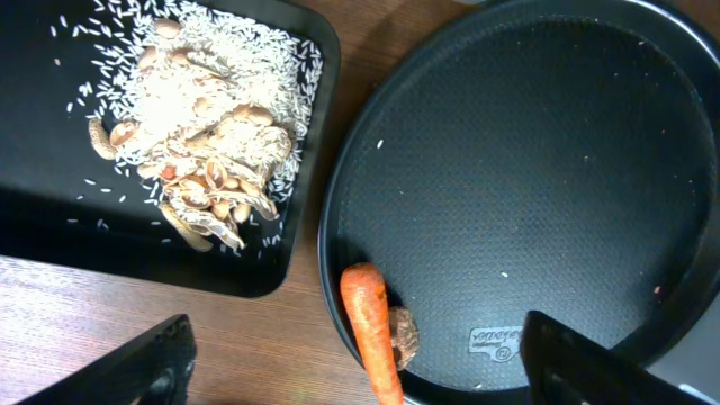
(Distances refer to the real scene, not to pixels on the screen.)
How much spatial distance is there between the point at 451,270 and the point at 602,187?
0.471 ft

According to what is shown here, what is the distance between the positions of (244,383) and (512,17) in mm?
356

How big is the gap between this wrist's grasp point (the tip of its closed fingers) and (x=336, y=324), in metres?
0.201

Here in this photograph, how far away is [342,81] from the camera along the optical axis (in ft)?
0.851

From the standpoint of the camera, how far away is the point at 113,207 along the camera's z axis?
0.258 m

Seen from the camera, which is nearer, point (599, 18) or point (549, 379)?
point (549, 379)

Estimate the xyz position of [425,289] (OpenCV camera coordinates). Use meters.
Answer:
(0.055, 0.073, 0.308)

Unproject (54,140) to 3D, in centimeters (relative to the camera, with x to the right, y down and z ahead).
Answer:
(-20.5, -4.2, 24.2)

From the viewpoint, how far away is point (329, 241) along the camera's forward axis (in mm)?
272

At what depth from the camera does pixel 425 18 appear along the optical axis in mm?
254

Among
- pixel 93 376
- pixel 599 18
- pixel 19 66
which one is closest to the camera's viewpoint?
pixel 93 376

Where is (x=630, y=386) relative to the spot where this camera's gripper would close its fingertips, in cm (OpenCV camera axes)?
(4.5, -0.4, -3.6)

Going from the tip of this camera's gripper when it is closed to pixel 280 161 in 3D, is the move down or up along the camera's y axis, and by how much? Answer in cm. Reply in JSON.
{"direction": "up", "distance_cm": 6.4}

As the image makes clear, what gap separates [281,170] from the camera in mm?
266

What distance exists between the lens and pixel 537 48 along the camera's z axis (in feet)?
0.866

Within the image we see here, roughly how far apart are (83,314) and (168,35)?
0.220m

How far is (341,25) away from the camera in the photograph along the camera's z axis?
0.249 m

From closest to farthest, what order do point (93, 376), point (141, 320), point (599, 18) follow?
point (93, 376)
point (599, 18)
point (141, 320)

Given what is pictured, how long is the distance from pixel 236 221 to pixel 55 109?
0.136 meters

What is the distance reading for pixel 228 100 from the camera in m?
0.238

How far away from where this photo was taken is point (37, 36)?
0.741ft

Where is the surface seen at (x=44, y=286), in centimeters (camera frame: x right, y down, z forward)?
(-23.7, 6.2, 27.0)

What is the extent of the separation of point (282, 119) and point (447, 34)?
12.4 centimetres

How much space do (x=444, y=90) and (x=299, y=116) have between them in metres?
0.106

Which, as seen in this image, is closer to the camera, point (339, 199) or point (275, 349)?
point (339, 199)

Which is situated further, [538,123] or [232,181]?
[538,123]

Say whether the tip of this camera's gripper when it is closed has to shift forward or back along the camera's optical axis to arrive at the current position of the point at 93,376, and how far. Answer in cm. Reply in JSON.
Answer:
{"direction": "back", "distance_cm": 3.2}
